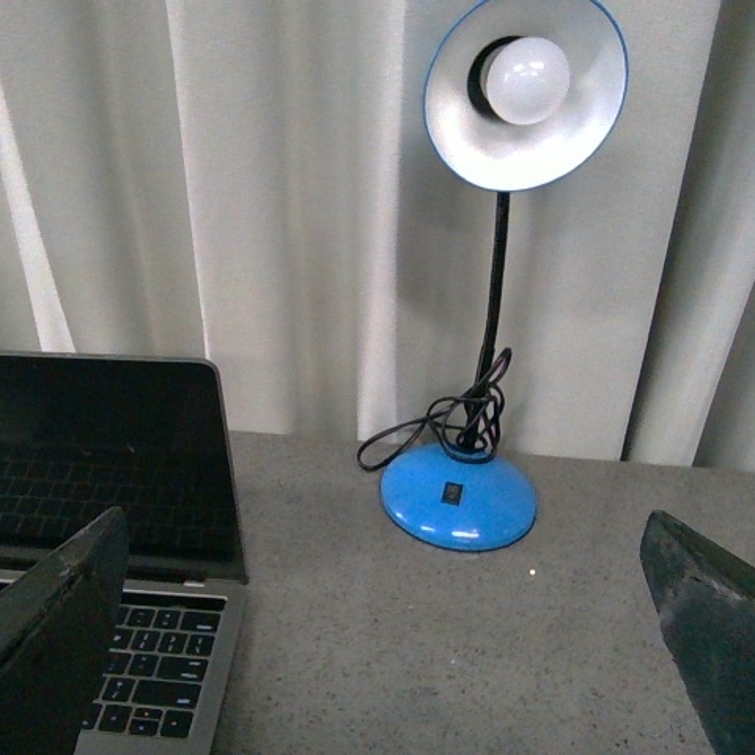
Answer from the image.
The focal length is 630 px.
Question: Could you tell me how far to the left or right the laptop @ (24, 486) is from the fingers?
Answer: Left 20.8 cm.

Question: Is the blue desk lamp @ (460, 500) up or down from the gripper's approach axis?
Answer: Down.

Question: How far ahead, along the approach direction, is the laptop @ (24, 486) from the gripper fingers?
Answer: 25.1 cm.

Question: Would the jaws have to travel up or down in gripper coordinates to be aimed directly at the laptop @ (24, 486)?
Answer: Down.

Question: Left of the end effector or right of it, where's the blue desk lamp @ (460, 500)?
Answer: Right.

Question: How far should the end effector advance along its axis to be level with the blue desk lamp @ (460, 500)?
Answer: 32.9 cm.

